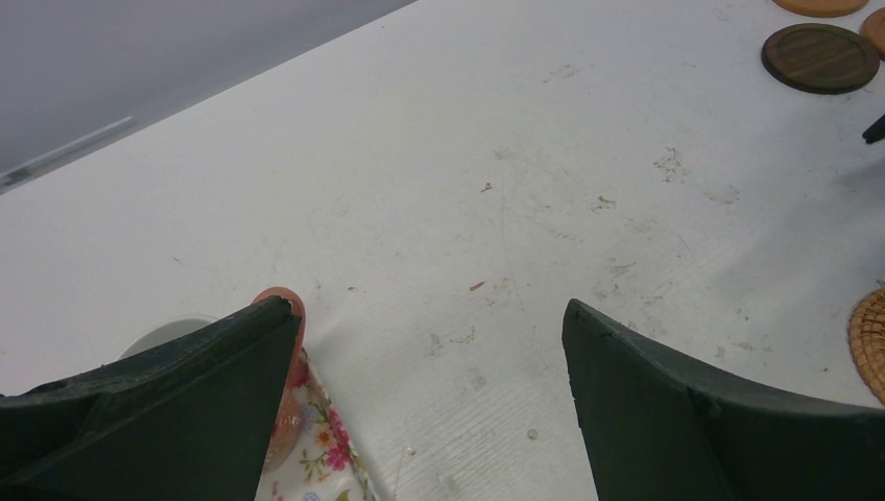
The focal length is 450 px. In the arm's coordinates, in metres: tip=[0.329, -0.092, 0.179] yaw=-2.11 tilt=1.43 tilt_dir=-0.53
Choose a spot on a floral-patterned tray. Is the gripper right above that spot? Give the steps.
Floral-patterned tray: pixel (320, 474)
Spot straight below the gripper: (463, 416)
Gap right in the image ≈ -0.091 m
Gap up in the image ≈ -0.035 m
Image right, in the arm's axes = (cos(yaw), sin(yaw)) = (cos(-2.11), sin(-2.11)) = (-0.513, -0.858)
Image up, in the arm's axes = (-sin(yaw), cos(yaw)) = (0.858, -0.513)
Move = gap right · image right + gap up · image up = -0.091 · (-0.513, -0.858) + (-0.035) · (0.858, -0.513) = (0.017, 0.096) m
Target = tip + move = (0.329, -0.092) + (0.017, 0.096) = (0.346, 0.004) m
Length of the move = √(0.017² + 0.096²) = 0.097 m
Lined up (within 0.02 m)? 0.097 ≥ 0.02, so no
